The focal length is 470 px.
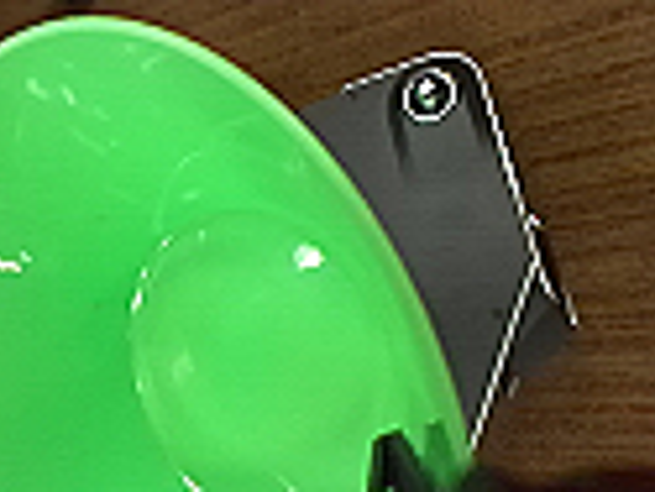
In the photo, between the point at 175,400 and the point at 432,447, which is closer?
the point at 432,447

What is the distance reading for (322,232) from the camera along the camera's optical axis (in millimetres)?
155

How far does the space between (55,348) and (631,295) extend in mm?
636

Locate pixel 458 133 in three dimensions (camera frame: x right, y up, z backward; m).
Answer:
(0.130, 0.112, -0.465)

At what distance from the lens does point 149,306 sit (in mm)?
185

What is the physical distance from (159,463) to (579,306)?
552mm

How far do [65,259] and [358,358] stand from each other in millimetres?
114

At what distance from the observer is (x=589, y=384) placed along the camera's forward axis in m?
0.608

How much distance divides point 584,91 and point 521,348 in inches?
18.07

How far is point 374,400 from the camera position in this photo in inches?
6.09

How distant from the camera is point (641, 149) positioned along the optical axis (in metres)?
0.641

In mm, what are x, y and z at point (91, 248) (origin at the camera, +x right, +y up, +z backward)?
(-87, -1, -179)

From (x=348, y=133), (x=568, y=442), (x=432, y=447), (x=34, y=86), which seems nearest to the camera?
(x=432, y=447)

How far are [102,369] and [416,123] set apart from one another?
39.1cm

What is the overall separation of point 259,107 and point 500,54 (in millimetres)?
672

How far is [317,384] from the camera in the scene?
0.164 metres

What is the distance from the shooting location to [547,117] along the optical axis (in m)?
0.701

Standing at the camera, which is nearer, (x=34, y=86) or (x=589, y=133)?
(x=34, y=86)

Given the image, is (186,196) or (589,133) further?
(589,133)

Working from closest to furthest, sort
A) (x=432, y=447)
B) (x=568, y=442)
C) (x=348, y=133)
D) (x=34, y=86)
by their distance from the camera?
1. (x=432, y=447)
2. (x=34, y=86)
3. (x=348, y=133)
4. (x=568, y=442)

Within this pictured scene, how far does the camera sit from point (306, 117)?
55.8 centimetres

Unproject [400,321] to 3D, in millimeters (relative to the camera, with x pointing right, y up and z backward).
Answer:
(20, -21, -127)

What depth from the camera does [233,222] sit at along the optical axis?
0.567 ft
